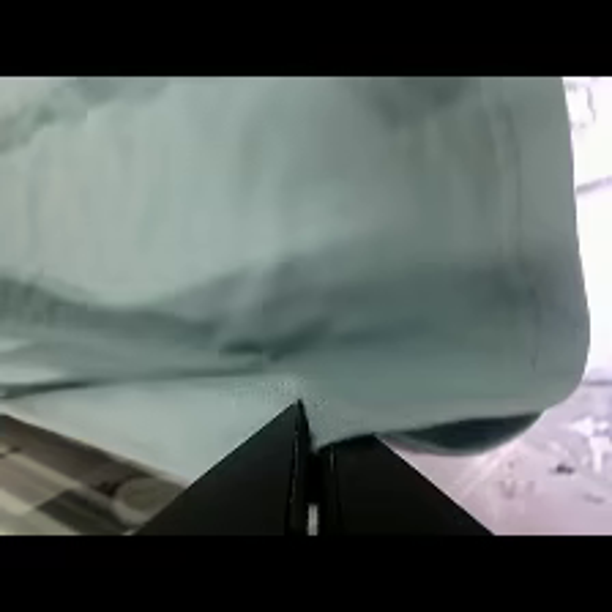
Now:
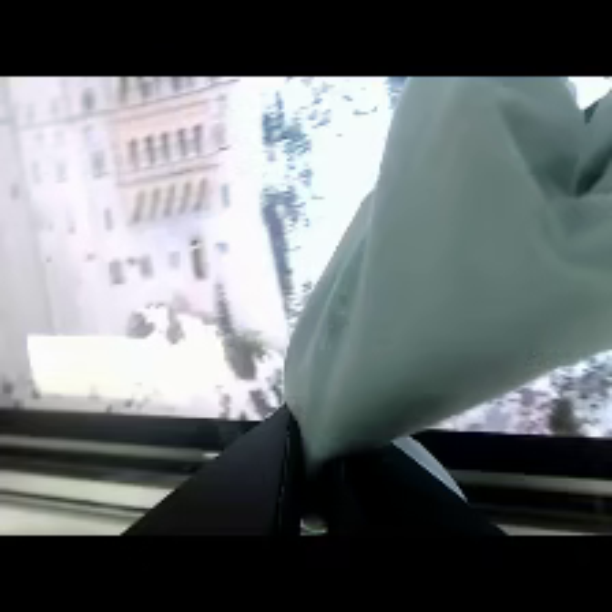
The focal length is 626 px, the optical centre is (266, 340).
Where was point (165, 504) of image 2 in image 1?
on the gripper
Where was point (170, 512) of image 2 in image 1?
on the gripper
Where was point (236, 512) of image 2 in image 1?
on the gripper
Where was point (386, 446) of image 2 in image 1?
on the gripper
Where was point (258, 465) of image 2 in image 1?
on the gripper
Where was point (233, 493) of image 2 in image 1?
on the gripper
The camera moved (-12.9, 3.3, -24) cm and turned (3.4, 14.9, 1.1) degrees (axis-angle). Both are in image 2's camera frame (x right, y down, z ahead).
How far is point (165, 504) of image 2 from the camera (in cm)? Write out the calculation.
Match in image 1: it moves with the camera, so can't triangulate
Depth by eye: about 11.5 cm
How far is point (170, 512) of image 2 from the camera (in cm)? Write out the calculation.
Match in image 1: it moves with the camera, so can't triangulate
Depth by eye: about 11.0 cm
